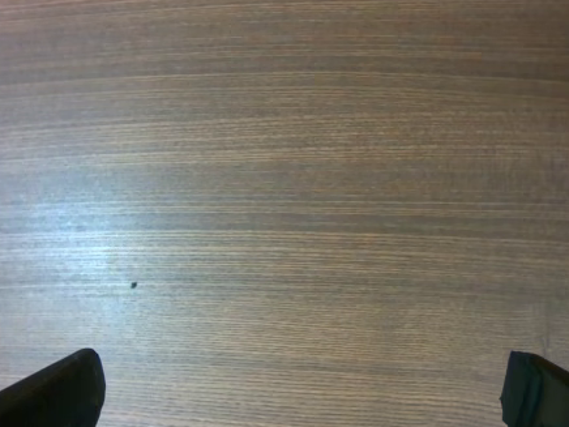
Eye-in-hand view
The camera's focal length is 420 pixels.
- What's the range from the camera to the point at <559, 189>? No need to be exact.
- Its depth is about 29 cm.
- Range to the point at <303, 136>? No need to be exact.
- The camera is 34 cm from the point at <303, 136>.
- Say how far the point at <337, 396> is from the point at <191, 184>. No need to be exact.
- It comes to 20 cm.
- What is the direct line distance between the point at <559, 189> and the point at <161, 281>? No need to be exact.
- Best guess: 31 cm.
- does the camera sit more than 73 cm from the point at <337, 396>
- no
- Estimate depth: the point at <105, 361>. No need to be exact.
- Looks like 33 cm.
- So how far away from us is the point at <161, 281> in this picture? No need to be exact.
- Maybe 33 cm.
